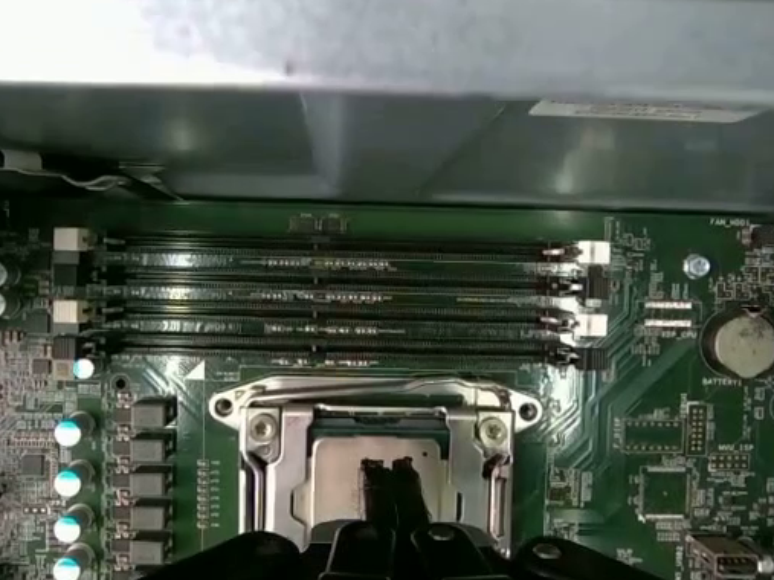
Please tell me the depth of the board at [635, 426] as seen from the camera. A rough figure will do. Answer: Roughly 19 cm from the viewpoint.
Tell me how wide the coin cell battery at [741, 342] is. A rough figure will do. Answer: About 2 cm across.
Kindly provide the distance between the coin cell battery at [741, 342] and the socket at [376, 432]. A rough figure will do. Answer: Roughly 12 cm in a straight line.
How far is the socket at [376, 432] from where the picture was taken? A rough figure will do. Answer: Roughly 19 cm from the viewpoint.
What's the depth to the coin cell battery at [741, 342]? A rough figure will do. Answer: 19 cm, roughly.
